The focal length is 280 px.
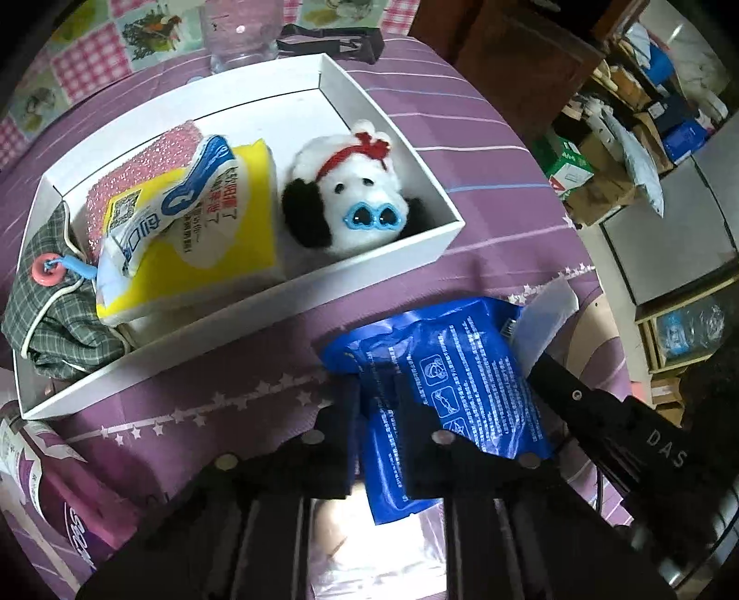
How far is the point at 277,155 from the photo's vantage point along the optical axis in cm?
15.8

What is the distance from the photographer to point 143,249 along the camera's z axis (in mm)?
81

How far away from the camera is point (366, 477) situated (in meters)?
0.104

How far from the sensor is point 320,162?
0.388 ft

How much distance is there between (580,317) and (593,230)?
4.445 feet

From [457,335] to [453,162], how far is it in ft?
0.451

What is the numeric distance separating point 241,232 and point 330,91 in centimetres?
16.7

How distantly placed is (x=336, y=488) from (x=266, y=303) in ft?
0.221

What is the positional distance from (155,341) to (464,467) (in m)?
0.108

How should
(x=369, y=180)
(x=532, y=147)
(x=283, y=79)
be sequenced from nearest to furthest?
(x=369, y=180), (x=283, y=79), (x=532, y=147)

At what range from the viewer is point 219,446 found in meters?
0.108

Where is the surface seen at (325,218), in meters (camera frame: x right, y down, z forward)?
(-0.021, -0.038, 0.113)

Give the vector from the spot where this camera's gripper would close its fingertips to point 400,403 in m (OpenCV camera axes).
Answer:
(0.009, 0.000, -0.030)

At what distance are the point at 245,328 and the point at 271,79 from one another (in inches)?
7.89

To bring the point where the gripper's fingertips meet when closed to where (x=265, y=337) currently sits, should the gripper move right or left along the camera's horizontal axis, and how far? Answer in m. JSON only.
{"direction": "left", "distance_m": 0.052}

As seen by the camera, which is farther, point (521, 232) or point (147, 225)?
point (521, 232)

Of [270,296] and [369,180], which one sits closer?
[270,296]

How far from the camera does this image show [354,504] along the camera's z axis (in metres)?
0.108

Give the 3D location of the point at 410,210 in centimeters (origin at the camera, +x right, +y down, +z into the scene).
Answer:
(1.7, -4.9, 13.4)

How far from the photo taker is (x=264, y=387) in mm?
121

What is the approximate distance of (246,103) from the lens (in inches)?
6.73

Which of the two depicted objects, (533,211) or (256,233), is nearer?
(256,233)

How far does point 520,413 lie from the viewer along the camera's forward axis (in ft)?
0.382

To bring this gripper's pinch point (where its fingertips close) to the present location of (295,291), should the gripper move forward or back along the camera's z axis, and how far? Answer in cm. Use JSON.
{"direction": "back", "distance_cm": 2.9}

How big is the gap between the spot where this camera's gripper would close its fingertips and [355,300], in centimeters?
4.2

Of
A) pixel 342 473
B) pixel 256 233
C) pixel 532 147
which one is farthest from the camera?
pixel 532 147

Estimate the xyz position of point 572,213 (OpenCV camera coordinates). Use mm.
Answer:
(797, -391, 900)
